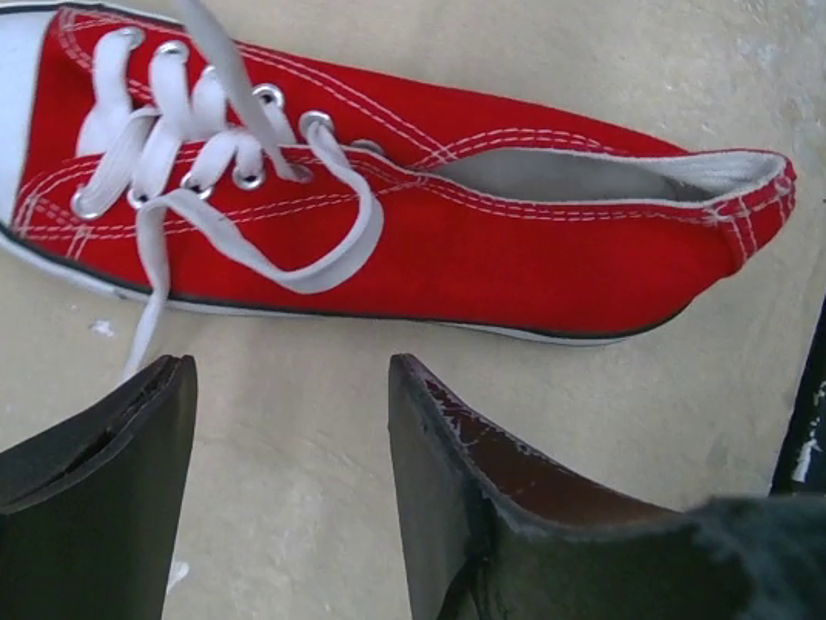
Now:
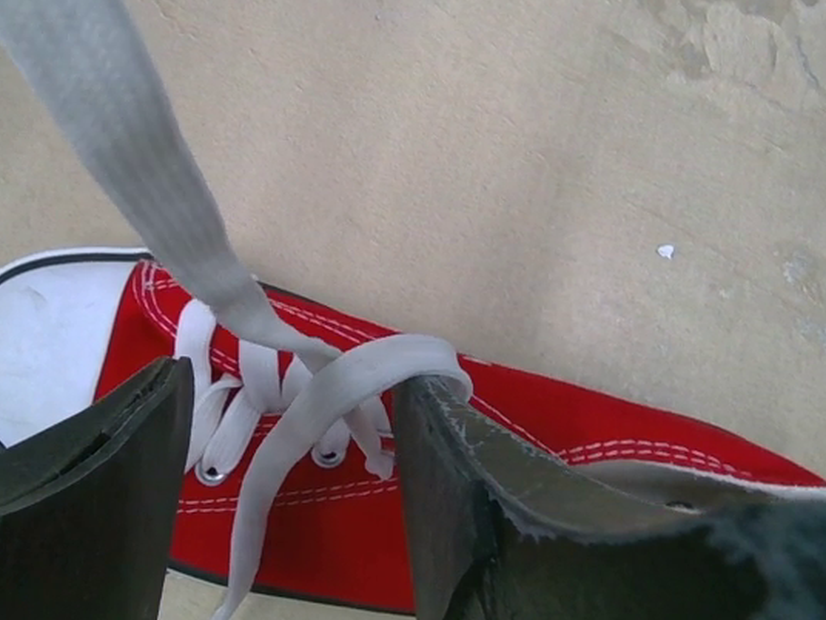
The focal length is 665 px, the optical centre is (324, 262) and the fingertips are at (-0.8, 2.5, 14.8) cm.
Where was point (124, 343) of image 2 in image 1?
[51, 82]
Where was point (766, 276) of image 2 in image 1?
out of view
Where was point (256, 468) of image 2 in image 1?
[183, 194]
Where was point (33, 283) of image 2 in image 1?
out of view
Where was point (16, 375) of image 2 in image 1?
out of view
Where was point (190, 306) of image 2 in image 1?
[102, 40]
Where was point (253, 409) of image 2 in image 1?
[173, 135]
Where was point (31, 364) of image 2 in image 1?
out of view
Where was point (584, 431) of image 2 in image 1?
[474, 125]
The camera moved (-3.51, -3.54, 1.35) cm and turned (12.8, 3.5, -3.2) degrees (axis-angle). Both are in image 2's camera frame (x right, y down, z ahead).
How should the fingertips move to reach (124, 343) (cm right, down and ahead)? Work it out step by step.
Same point in image 1: (51, 82)
Lens distortion: small
With the camera's turn undone = (51, 82) rotated by (-12.8, -3.5, 3.2) degrees = (20, 216)
Disparity in y = 216 - 343 = -127 px
Pixels from centre = 216 - 262 = -46 px
Depth = (focal length * move down - pixels from centre * move ahead) / disparity = (665 * (-3.54) - (-46) * 1.35) / (-127) = (-2354.1 - (-62.1)) / (-127) = -2292 / (-127) = 18.0 cm
Right of the camera = (x - centre x) * depth / focal length = (124 - 324) * 18.0 / 665 = -5.4 cm
Down from the camera = (y - centre y) * depth / focal length = (343 - 262) * 18.0 / 665 = 2.2 cm
Offset = (right, down, depth) - fingertips = (-5.4, 2.2, 18.0) - (-0.8, 2.5, 14.8) = (-4.6, -0.3, 3.2) cm
Would the fingertips close on that exact spot? no
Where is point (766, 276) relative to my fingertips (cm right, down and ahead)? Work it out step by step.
Same point in image 1: out of view, so can't triangulate
Depth: about 23.0 cm
Right of the camera: about 15.5 cm
Down from the camera: about 0.5 cm
Offset = (right, down, depth) - fingertips = (15.5, 0.5, 23.0) - (-0.8, 2.5, 14.8) = (16.3, -2.0, 8.2) cm
Would the fingertips close on that exact spot? no
